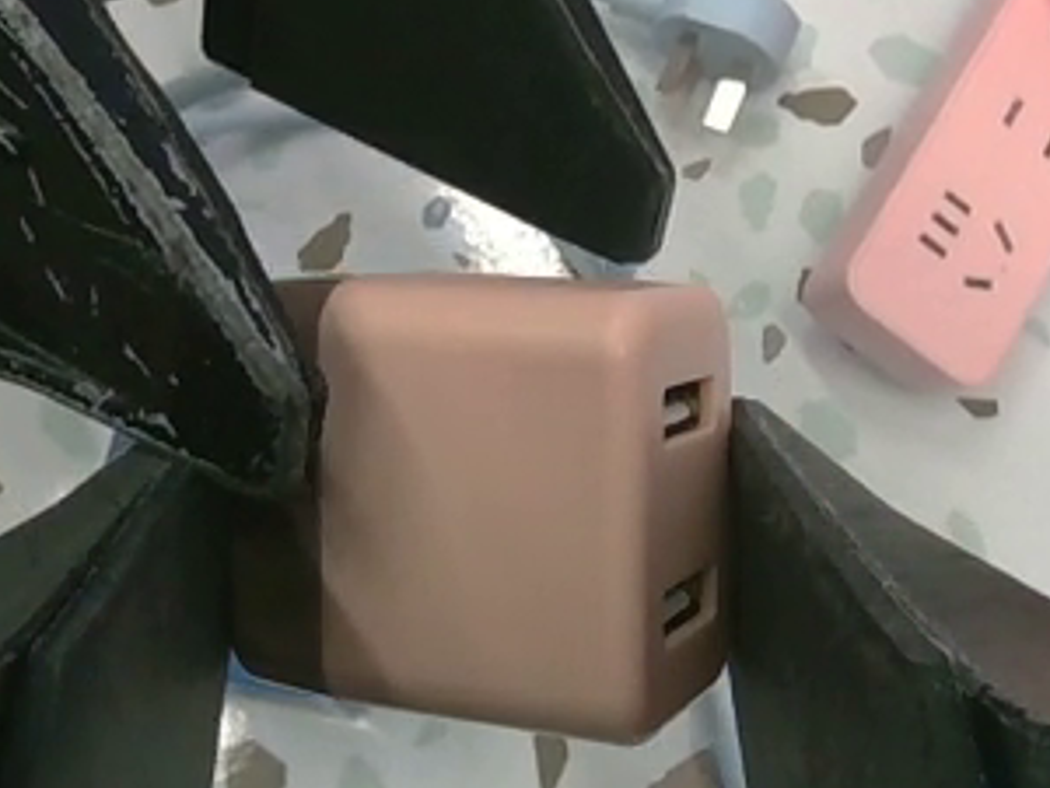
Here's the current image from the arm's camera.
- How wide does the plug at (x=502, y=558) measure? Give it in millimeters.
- I'd estimate 38 mm.
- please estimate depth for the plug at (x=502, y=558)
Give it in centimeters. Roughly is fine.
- Depth: 12 cm.
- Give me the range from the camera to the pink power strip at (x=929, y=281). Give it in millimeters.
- 317 mm or so.
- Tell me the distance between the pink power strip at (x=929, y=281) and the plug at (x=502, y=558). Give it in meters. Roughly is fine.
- Roughly 0.22 m in a straight line.
